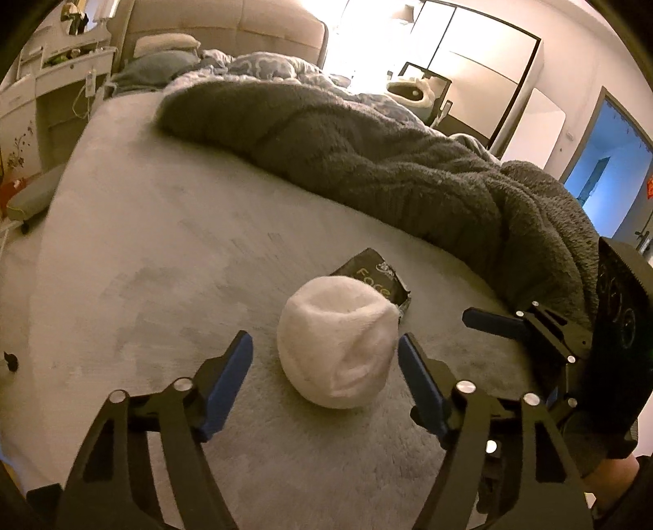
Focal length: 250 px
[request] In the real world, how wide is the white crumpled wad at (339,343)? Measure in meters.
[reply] roughly 0.060m
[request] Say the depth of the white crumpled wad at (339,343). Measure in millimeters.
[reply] About 105mm.
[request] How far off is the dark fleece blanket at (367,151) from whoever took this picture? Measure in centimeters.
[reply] The camera is 31.5cm from the dark fleece blanket at (367,151).
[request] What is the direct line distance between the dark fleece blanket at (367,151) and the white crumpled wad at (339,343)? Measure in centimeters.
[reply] Just about 29.1cm.
